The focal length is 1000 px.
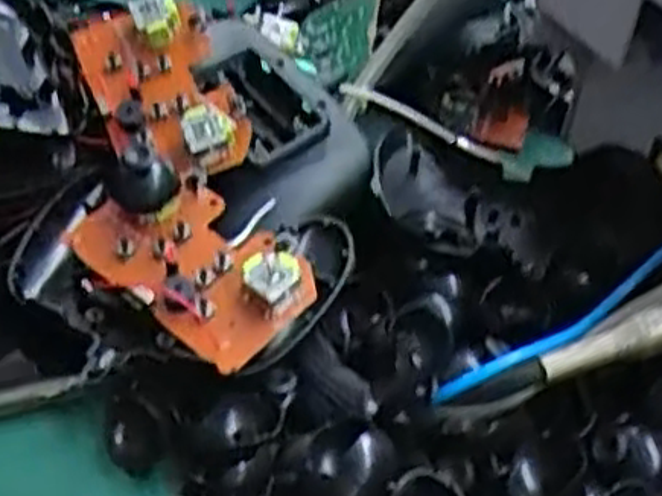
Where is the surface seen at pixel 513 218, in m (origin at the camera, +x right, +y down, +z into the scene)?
(0.080, -0.013, 0.441)

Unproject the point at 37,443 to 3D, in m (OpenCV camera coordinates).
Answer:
(-0.105, 0.070, 0.354)

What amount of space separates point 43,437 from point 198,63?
18.4 centimetres

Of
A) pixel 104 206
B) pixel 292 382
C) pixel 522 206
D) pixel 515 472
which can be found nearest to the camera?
pixel 515 472

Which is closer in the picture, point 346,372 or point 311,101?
point 346,372

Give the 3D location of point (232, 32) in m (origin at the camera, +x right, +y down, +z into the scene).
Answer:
(-0.044, -0.096, 0.454)

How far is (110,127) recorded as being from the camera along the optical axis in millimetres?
436

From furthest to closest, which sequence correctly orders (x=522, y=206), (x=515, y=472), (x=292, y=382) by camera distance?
(x=522, y=206) > (x=292, y=382) > (x=515, y=472)

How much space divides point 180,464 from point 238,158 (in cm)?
13.8

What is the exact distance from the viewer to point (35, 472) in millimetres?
345

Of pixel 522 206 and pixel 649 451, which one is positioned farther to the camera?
pixel 522 206

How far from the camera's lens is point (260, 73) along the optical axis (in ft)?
1.50

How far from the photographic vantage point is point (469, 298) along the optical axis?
0.40 m

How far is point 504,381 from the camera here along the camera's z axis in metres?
0.33

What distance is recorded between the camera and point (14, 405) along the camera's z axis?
360mm

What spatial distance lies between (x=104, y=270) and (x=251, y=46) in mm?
130

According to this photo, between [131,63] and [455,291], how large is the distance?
0.567 feet

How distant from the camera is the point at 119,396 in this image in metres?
0.35

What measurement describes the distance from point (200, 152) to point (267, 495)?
15.4 centimetres

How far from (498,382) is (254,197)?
132 mm

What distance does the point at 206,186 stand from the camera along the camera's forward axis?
399mm

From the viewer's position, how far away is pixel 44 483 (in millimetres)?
342

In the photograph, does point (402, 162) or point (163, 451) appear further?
point (402, 162)
